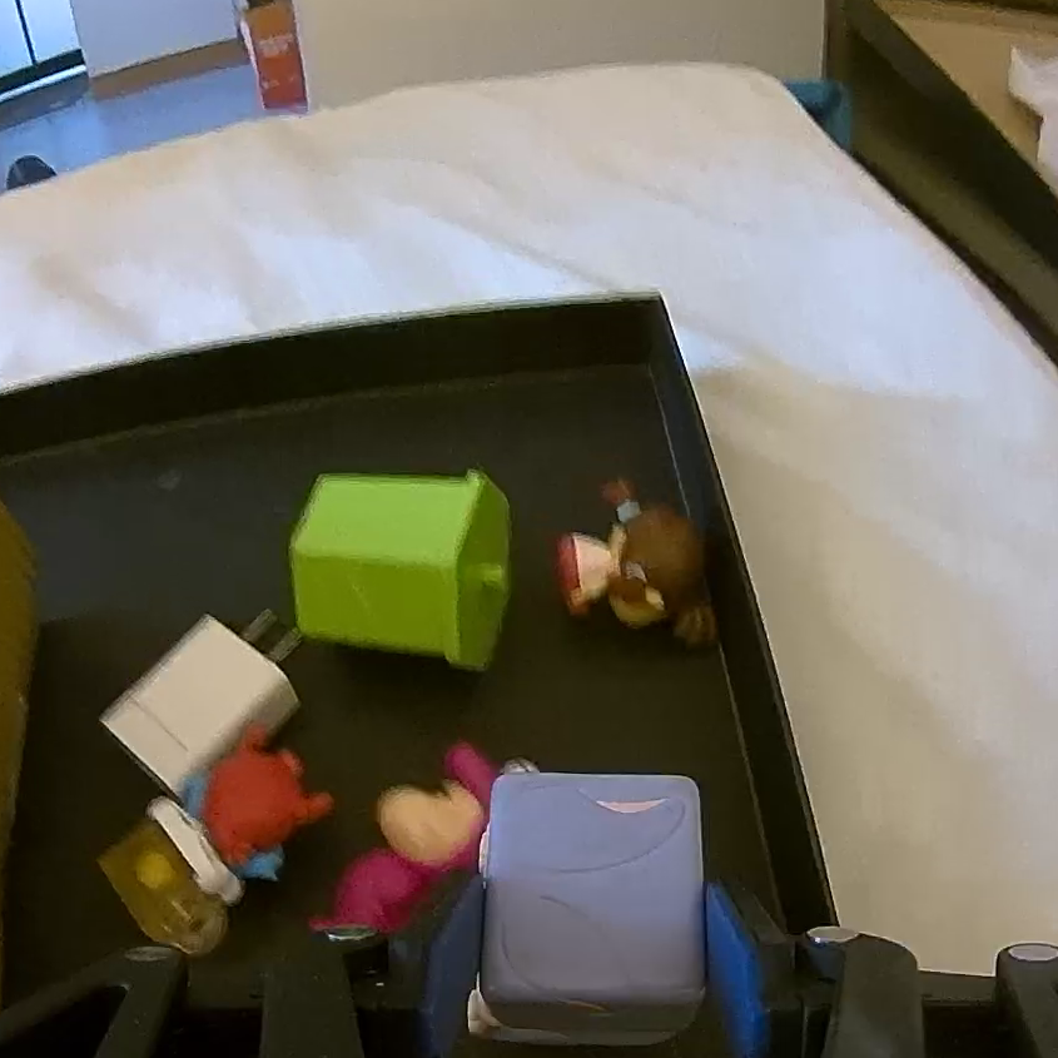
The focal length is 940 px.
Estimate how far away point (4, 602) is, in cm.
22.6
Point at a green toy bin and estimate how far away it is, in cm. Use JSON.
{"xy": [400, 566], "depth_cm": 23.2}
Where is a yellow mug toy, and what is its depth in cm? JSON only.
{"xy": [163, 879], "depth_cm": 20.7}
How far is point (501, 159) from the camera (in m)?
0.493
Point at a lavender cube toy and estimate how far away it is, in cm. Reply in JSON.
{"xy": [592, 892], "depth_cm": 12.9}
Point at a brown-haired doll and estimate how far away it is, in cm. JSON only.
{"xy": [644, 574], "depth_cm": 25.6}
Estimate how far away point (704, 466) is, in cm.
27.7
